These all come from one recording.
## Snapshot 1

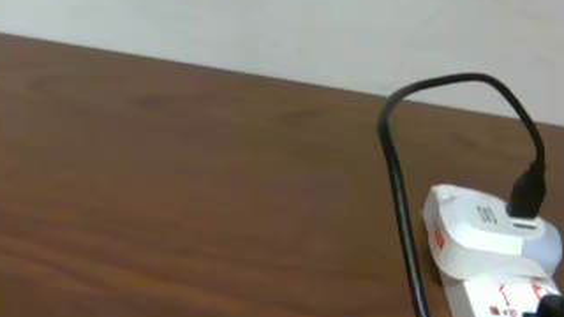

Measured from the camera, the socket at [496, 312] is 32.8 centimeters away.
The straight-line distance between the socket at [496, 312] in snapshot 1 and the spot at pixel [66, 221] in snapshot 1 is 26.5 centimeters.
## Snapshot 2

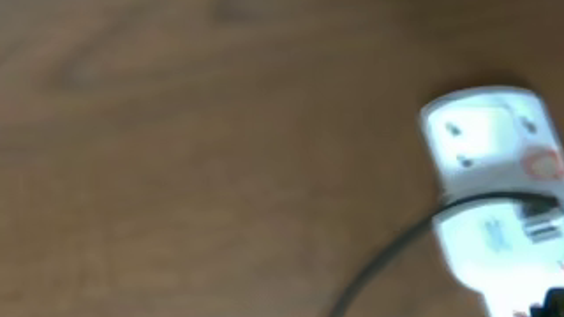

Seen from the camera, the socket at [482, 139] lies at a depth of 33.4 centimeters.
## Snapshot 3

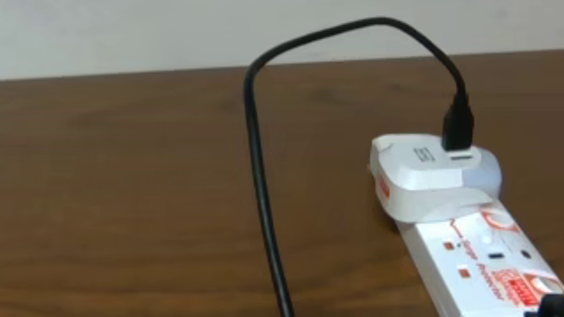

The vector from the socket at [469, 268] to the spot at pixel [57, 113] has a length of 39.4 centimeters.
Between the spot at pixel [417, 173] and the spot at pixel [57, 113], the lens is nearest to the spot at pixel [417, 173].
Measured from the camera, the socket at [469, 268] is 32.2 centimeters away.
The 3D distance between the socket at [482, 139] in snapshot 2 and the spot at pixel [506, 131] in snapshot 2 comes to 1.4 centimeters.
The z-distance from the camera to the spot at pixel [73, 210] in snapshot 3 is 40.2 centimeters.
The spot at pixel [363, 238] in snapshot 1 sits 40.3 centimeters from the camera.
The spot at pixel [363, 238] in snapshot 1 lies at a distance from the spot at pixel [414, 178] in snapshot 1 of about 10.4 centimeters.
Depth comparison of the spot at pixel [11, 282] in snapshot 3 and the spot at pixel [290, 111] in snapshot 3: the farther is the spot at pixel [290, 111] in snapshot 3.
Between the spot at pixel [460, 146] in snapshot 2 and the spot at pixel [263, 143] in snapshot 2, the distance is 12.5 centimeters.
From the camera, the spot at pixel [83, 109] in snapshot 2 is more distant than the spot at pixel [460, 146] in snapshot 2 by 7.8 centimeters.
